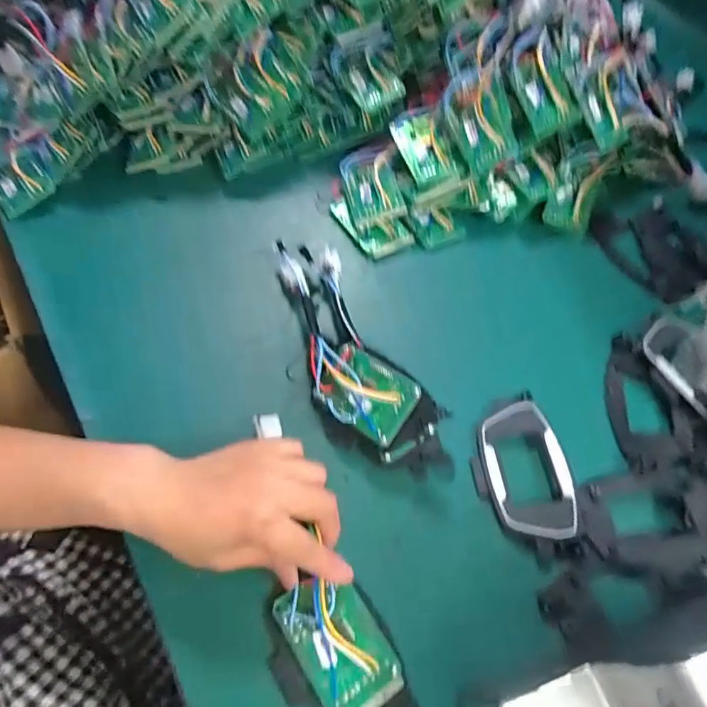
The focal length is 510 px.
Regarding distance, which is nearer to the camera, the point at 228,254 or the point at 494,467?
the point at 494,467

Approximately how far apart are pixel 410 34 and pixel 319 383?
1.277ft

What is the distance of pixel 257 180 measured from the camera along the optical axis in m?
0.525

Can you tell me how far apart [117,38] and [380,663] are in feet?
1.860

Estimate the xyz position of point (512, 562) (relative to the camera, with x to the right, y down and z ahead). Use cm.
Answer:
(11.0, 14.5, 35.3)

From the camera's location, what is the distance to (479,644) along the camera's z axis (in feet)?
1.104

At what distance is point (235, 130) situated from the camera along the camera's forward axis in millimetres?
499

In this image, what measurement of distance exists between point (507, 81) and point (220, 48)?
0.279 metres

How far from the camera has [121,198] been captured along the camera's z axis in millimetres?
501

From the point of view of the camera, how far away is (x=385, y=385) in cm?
37.1

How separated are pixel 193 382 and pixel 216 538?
22.6 cm

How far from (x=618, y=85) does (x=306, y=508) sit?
0.507 meters

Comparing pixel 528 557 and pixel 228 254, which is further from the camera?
pixel 228 254

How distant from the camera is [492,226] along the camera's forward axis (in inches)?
19.90

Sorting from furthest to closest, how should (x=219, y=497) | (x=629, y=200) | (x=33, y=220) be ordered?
(x=629, y=200), (x=33, y=220), (x=219, y=497)

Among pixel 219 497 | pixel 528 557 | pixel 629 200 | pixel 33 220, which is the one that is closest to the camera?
pixel 219 497

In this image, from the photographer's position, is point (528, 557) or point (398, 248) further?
point (398, 248)

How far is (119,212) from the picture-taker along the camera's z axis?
495mm

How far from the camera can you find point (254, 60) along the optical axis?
0.497 m

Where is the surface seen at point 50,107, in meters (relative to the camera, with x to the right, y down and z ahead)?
(-0.290, -0.235, 0.489)

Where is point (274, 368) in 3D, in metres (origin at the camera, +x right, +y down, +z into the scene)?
(-0.074, 0.014, 0.478)

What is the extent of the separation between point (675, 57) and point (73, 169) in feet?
2.266

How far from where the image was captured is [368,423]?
369 millimetres
